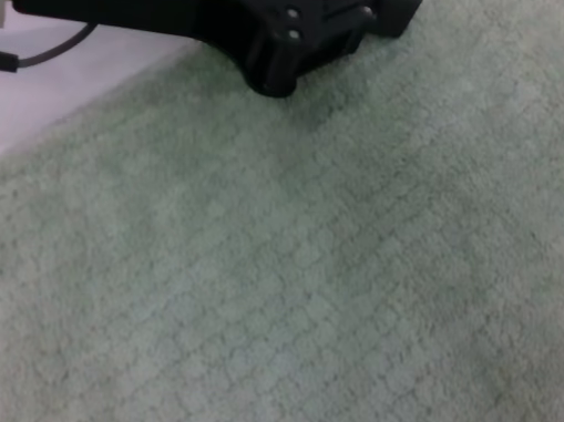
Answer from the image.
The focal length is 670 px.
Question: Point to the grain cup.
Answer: This photo doesn't show any grain cup.

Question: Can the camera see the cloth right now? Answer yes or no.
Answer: yes

